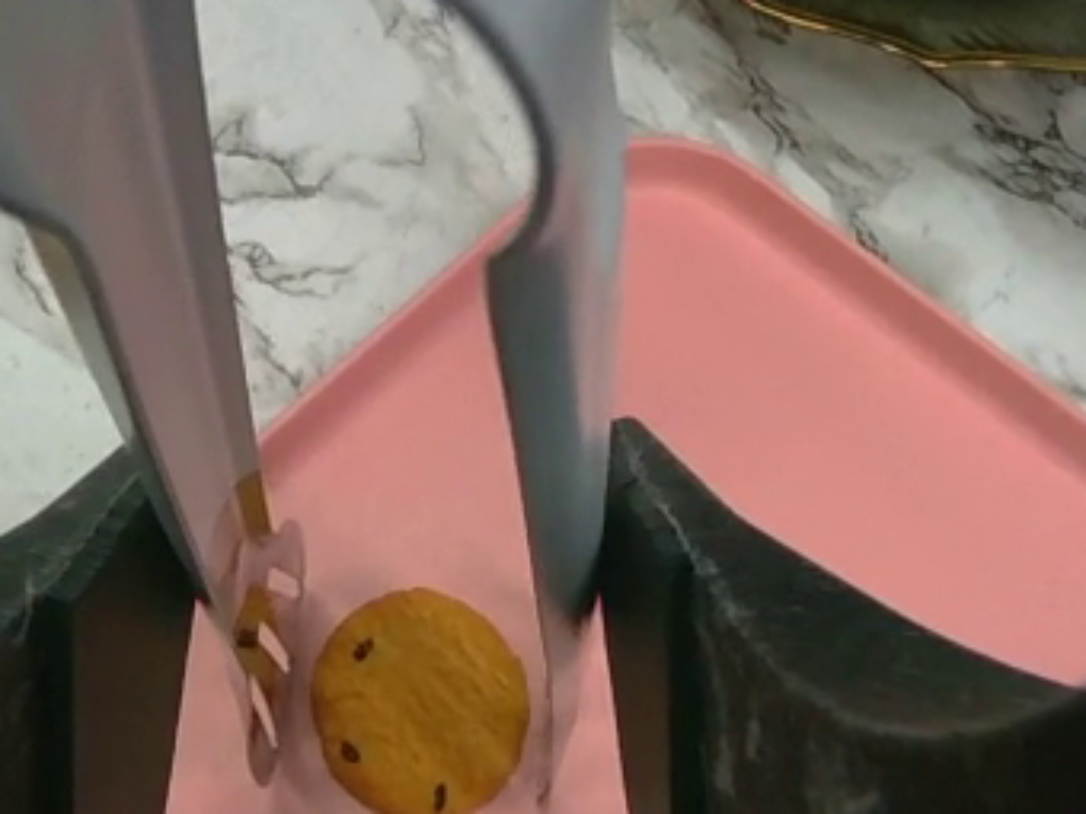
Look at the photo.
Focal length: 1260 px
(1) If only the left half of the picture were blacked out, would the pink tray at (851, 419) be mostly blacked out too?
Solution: No
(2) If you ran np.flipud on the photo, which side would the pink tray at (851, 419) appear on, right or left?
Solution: Right
